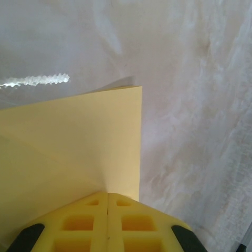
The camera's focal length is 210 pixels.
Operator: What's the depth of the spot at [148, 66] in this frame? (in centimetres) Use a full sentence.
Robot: Relative to the camera, the spot at [148, 66] sits at a depth of 9.7 centimeters.
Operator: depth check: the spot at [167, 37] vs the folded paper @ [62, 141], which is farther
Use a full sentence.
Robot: From the camera's viewpoint, the farther of the spot at [167, 37] and the folded paper @ [62, 141] is the spot at [167, 37].
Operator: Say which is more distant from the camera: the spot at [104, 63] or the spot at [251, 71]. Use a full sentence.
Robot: As for the spot at [104, 63] and the spot at [251, 71], the farther away is the spot at [251, 71].
